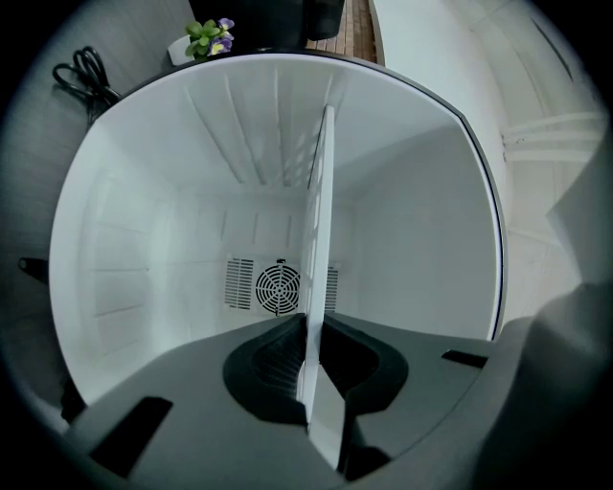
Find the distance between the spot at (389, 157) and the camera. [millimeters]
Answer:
I'd say 140 millimeters.
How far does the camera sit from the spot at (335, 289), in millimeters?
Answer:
The depth is 242 millimeters.
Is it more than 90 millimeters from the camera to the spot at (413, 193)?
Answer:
Yes.
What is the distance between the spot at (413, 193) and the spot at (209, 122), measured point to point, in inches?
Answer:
My estimate is 8.6 inches.
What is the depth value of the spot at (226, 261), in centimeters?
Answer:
23.1 centimeters from the camera.
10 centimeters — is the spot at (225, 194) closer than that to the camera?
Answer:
No.
